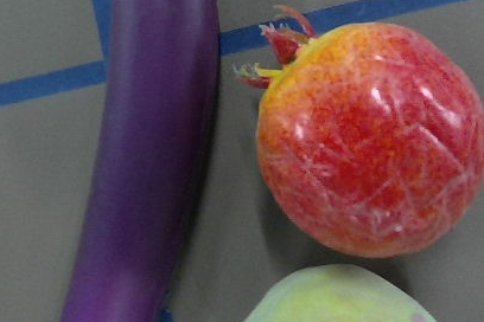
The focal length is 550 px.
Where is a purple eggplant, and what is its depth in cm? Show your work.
Location: (165, 23)
Opposite edges: (101, 128), (207, 146)
Size in pixels = √((207 - 101)² + (146 - 128)²) = 108 px
Actual size ≈ 4.0 cm
Distance from the camera = focal length × actual size / size in pixels = 550 × 4.0 / 108 = 20.4 cm
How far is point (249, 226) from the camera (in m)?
0.232
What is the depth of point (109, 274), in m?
0.206
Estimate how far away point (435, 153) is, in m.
0.157
